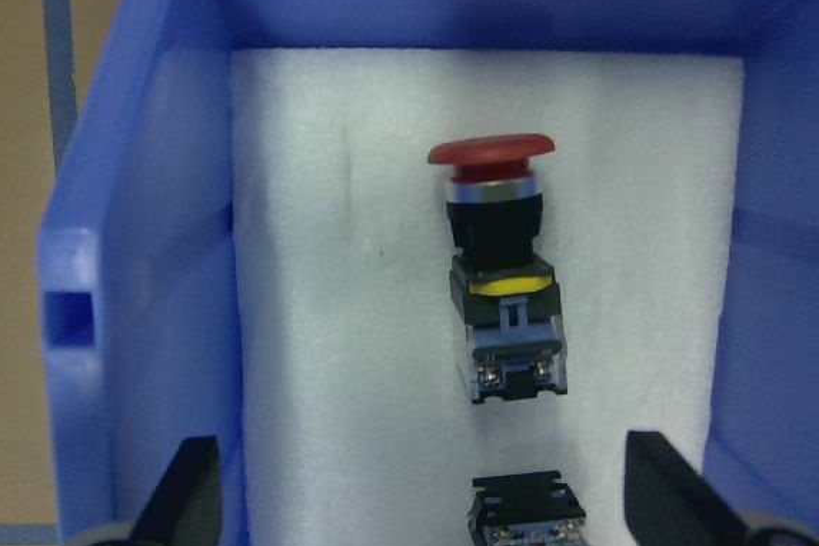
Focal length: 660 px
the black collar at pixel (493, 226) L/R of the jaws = right
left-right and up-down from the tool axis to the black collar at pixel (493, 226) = right by 1.0 inches; up by 1.9 inches
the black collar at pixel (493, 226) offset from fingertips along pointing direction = 1.7 inches
